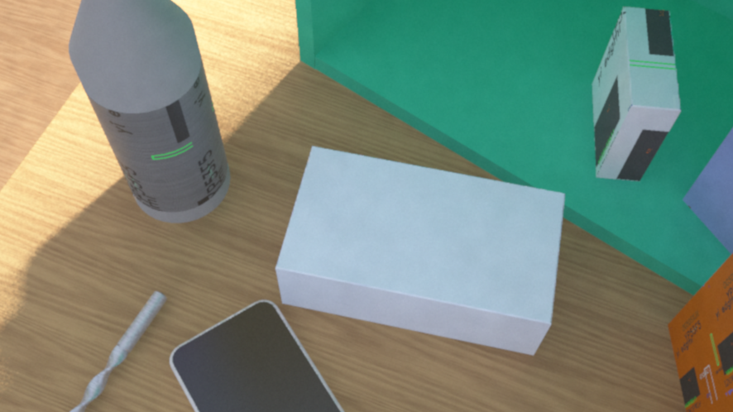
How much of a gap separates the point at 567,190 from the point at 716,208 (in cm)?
9.3

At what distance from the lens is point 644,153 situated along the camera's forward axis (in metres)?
0.519

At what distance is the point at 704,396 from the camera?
1.506 feet

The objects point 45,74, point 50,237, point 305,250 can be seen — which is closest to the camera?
point 305,250

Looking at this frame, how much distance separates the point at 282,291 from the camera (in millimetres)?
499

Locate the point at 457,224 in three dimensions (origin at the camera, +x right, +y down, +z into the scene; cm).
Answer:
(5.5, 1.1, 48.6)

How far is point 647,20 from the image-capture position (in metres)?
0.514

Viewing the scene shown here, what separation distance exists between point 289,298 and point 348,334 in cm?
4.3

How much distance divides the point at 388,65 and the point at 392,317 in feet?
0.652

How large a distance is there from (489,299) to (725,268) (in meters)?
0.127

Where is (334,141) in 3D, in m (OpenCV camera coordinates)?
(-0.023, -0.046, 0.579)

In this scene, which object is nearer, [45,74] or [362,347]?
[362,347]

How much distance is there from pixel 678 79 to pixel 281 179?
300mm

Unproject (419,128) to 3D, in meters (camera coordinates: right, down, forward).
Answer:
(0.038, -0.056, 0.583)

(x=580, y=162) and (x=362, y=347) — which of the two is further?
(x=580, y=162)

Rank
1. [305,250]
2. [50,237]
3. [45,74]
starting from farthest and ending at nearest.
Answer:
[45,74], [50,237], [305,250]

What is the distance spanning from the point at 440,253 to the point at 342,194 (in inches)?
2.79

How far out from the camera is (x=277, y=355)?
491 mm

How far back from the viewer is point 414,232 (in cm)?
48.3

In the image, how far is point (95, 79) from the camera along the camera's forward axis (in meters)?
0.419

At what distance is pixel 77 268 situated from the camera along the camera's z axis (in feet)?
1.729

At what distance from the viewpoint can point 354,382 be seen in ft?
1.612
